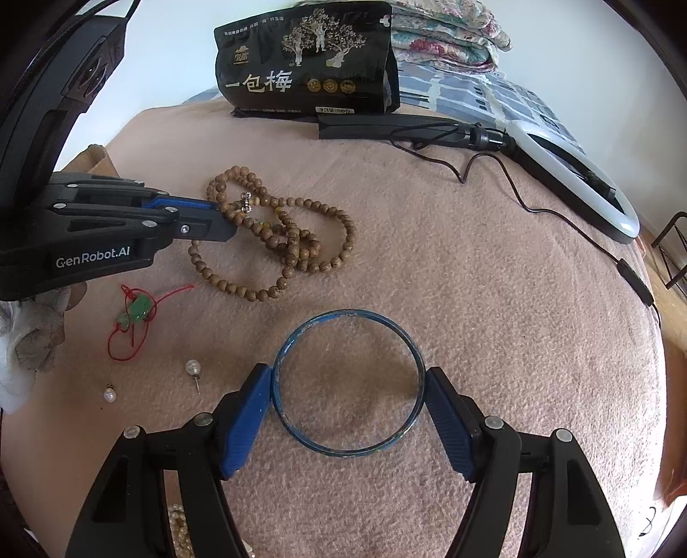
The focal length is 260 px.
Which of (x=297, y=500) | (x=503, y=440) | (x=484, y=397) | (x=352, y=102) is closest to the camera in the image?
(x=503, y=440)

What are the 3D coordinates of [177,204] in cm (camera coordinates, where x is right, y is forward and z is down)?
(-9.1, 11.7, -5.1)

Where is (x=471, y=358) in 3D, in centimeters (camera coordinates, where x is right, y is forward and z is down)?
(6.7, 12.6, 3.2)

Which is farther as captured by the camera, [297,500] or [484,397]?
[484,397]

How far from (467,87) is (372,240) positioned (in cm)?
67.1

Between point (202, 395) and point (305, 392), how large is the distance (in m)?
0.055

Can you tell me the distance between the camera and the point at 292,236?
0.157 metres

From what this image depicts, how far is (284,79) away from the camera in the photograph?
21.8 cm

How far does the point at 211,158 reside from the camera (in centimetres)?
22.7

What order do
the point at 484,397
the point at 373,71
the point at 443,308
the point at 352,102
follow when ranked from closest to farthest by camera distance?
the point at 484,397
the point at 443,308
the point at 373,71
the point at 352,102

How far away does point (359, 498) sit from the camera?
93mm

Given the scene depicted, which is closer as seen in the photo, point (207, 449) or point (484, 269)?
point (207, 449)

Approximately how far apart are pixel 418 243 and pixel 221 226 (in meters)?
0.124

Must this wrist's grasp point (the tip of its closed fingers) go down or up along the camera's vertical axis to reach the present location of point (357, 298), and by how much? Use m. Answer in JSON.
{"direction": "up", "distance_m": 0.036}

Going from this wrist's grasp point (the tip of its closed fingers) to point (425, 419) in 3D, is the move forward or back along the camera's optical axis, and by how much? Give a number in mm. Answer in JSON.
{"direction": "back", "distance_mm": 18}

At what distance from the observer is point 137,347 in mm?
126

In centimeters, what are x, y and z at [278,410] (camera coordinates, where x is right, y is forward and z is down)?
(-3.0, 10.9, 5.1)

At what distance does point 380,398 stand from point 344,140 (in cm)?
23.9

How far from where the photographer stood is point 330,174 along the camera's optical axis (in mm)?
203

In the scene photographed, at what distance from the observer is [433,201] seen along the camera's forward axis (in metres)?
0.187

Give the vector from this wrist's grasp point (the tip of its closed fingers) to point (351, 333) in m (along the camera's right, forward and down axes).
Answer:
(0.002, 0.004, -0.018)

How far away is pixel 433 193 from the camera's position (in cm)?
19.3

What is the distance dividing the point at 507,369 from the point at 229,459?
137mm

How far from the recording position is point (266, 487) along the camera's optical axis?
94 mm

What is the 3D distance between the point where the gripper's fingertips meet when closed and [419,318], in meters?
0.047

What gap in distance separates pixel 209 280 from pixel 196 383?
6.3cm
